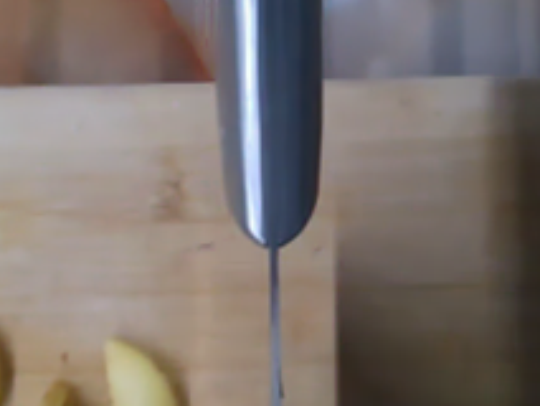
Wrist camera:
Q: Is the surface at (429, 92) more than 70 centimeters from where the picture was taken?
A: No
Q: The surface at (181, 11) — depth?
A: About 33.8 centimeters
Q: What's the range from the camera to the surface at (135, 201)?
A: About 31.2 centimeters
Q: i need the depth for the surface at (351, 310)
A: About 30.7 centimeters
Q: How far does the surface at (90, 386) lie from the point of view of this shot?
A: About 30.5 centimeters
Q: How much is the distance from the surface at (181, 11) to the surface at (429, 92)?
A: About 7.9 centimeters
